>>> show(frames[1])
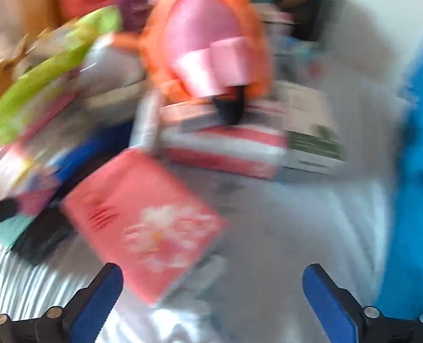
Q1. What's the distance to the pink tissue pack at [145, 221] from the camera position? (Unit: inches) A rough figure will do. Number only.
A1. 5

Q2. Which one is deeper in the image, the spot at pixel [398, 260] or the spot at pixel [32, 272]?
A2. spot at pixel [398, 260]

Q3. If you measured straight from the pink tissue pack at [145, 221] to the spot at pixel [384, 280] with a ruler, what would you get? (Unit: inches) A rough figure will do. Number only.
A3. 10

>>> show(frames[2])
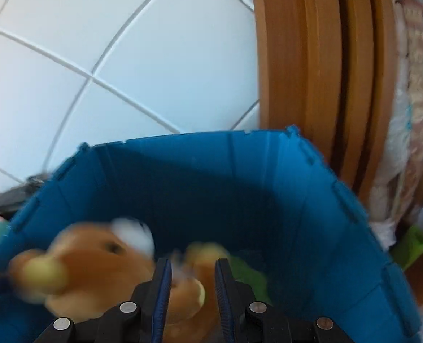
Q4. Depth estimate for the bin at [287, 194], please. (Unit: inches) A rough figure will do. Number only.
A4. 14

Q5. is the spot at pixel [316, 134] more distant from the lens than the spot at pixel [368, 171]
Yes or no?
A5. no

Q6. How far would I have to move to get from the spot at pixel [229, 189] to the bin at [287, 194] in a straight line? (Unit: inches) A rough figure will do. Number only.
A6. 5

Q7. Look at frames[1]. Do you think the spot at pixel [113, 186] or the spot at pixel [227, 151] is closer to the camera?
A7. spot at pixel [113, 186]

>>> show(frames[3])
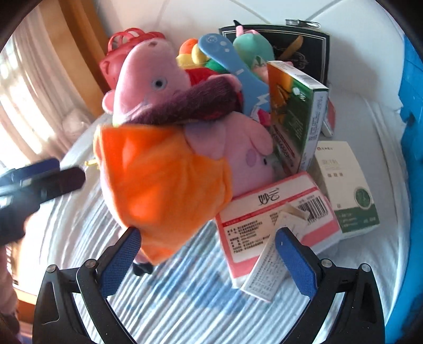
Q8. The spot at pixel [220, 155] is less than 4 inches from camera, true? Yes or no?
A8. no

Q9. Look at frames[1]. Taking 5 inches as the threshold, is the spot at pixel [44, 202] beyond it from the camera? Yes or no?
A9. yes

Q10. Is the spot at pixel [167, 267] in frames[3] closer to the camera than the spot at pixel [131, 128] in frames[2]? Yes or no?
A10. yes

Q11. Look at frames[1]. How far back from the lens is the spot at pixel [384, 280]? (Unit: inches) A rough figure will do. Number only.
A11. 7

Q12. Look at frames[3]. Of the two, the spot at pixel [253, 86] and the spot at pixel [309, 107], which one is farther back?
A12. spot at pixel [253, 86]

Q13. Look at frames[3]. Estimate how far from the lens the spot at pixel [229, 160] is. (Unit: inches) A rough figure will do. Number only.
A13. 6

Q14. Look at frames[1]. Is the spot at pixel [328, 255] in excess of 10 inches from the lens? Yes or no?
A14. no

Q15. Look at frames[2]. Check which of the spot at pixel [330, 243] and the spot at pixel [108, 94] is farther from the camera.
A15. spot at pixel [108, 94]

